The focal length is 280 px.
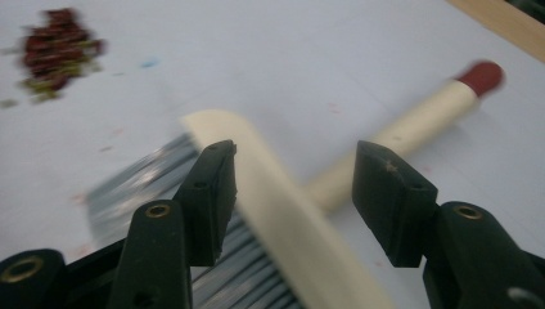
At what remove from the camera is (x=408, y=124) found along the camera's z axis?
179mm

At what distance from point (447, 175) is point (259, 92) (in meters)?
0.139

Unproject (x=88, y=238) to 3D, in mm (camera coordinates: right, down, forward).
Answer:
(-97, 45, 147)

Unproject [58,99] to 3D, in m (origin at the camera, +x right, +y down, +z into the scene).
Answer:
(-0.143, -0.036, 0.185)

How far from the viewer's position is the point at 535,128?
20.6 cm

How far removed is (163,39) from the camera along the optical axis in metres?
0.218

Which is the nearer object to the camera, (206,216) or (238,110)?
(206,216)

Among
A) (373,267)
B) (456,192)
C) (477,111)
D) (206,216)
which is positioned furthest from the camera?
(477,111)

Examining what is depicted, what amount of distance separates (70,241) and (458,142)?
24.8 cm

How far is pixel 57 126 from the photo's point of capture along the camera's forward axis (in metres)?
0.176

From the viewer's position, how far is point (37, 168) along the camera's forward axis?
0.162 m

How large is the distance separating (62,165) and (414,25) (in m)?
0.293

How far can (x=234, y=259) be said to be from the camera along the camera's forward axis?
0.463 ft

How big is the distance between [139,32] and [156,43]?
0.018 meters

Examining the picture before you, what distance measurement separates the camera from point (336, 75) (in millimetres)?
215

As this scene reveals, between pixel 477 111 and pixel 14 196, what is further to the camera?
pixel 477 111

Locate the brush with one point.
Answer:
(283,213)

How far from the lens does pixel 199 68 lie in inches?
8.16
